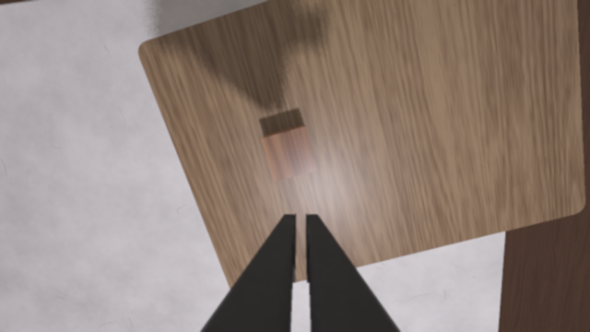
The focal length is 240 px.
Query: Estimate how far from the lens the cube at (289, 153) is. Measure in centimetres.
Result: 20.0
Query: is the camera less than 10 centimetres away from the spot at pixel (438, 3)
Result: No
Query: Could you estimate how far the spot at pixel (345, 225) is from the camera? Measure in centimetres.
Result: 25.4
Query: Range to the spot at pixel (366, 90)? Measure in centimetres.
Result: 22.6
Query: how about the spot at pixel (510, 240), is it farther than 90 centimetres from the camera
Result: Yes
